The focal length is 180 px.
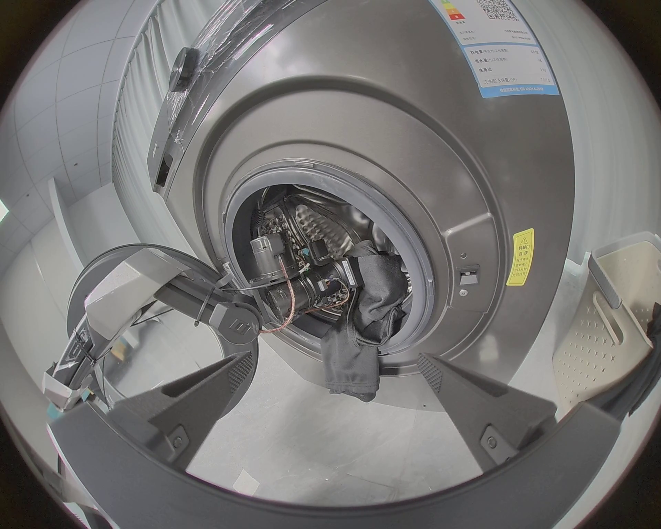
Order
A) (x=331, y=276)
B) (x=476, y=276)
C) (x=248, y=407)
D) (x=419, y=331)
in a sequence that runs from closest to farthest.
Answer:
(x=476, y=276)
(x=419, y=331)
(x=331, y=276)
(x=248, y=407)

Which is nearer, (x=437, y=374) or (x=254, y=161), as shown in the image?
(x=437, y=374)

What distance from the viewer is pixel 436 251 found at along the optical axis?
145 millimetres

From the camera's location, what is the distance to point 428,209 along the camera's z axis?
12.9cm

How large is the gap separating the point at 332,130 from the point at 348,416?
65.9 centimetres

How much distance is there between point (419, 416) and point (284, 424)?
443 millimetres

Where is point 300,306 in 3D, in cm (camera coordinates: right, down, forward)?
(-4.3, 5.9, 24.1)

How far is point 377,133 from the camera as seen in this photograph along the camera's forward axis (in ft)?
0.36

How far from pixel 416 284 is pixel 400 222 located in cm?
6.8

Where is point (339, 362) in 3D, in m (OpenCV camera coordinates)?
(0.015, 0.173, 0.290)

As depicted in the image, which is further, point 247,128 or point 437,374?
point 247,128

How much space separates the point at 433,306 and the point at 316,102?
21.8 cm

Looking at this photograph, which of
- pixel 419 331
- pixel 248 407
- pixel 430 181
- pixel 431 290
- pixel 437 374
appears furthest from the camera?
pixel 248 407

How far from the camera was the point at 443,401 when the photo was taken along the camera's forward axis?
0.220 ft

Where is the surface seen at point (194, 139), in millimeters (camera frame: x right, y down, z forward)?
(-175, -159, 164)

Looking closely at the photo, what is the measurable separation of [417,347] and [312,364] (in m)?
0.30

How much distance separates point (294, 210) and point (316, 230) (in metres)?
0.10

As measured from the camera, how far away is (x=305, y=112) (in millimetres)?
118

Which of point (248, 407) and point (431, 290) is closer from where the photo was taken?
point (431, 290)

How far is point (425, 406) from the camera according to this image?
346 millimetres

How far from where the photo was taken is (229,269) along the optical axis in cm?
33.2

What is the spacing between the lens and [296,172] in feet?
0.50

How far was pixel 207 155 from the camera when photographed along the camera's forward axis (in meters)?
0.18
